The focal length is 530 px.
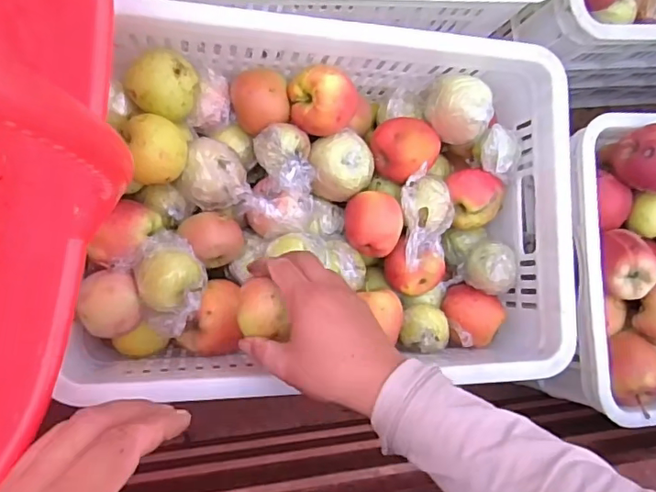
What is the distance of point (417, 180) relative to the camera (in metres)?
0.609

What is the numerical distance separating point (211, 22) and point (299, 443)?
0.558 metres

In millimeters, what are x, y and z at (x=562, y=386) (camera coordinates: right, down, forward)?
(294, 176, 664)

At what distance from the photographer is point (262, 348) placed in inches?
17.94

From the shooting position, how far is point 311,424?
792 mm

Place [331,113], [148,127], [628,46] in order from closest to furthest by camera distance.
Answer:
[148,127], [331,113], [628,46]

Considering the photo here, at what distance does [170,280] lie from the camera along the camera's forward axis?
1.650 ft

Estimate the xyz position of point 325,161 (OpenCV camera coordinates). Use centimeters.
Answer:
(-0.3, -9.4, 58.6)

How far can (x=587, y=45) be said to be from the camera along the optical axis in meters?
0.648

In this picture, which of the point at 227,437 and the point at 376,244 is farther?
the point at 227,437

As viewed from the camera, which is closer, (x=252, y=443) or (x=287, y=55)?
(x=287, y=55)

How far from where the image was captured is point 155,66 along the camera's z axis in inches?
20.18

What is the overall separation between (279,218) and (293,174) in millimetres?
48

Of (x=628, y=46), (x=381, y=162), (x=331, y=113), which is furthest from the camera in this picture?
(x=628, y=46)

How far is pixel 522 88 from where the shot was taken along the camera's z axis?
633mm

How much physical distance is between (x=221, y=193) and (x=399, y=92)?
0.803 ft

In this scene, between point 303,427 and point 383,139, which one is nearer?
point 383,139

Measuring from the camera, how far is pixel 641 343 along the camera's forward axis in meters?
0.598

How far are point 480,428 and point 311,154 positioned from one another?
0.343 meters

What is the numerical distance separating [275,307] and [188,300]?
108 mm

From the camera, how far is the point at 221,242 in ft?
1.842

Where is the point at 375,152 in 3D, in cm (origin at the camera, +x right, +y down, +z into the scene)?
(5.5, -10.8, 61.7)

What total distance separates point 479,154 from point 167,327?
400mm
